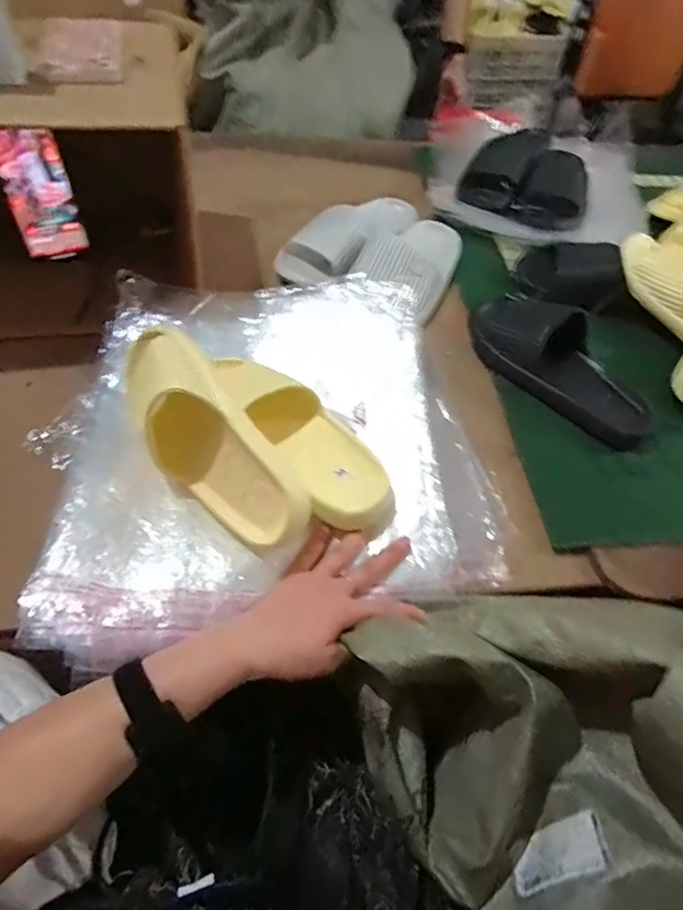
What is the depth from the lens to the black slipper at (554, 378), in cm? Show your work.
Edge pixels: (473, 310), (652, 428)
Physical size across the line of sight ≈ 25.8 cm
Apparent size = √((652 − 473)² + (428 − 310)²) = 214 px
Focal length ≈ 530 px
Depth = focal length × physical size / apparent size = 530 × 25.8 / 214 = 63.9 cm
